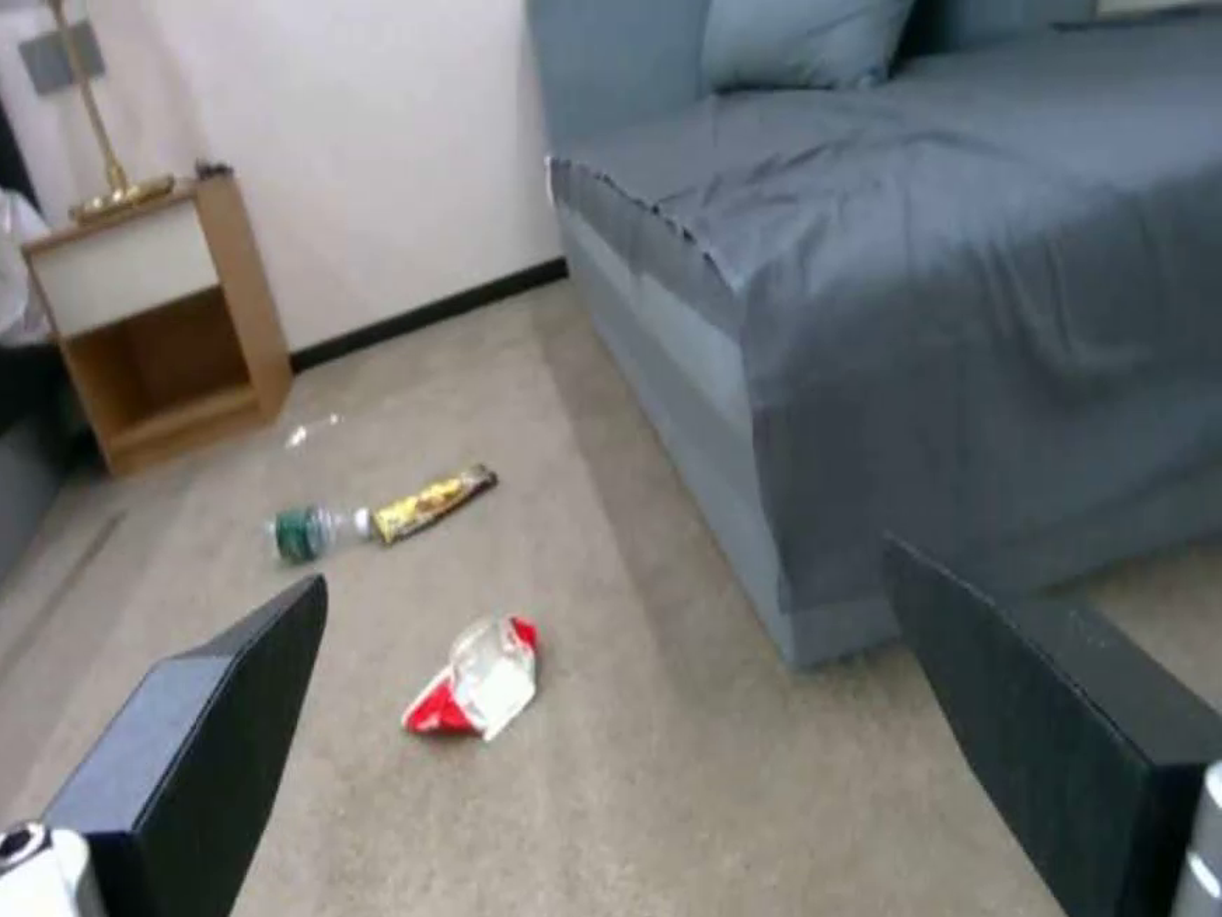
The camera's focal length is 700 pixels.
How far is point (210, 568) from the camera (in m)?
1.19
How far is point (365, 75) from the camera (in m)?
1.79
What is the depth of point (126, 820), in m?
0.07
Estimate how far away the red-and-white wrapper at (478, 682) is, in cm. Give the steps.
Real span ≈ 8.5 cm
Edge pixels: (449, 662), (519, 711)
Apparent span = √((519 - 449)² + (711 - 662)²) = 85 px
Depth = focal length · real span / apparent span = 700 · 8.5 / 85 = 70.0 cm
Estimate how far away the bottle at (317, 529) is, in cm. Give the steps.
Real span ≈ 15.4 cm
Edge pixels: (273, 544), (369, 512)
Apparent span = √((369 - 273)² + (544 - 512)²) = 101 px
Depth = focal length · real span / apparent span = 700 · 15.4 / 101 = 106.7 cm
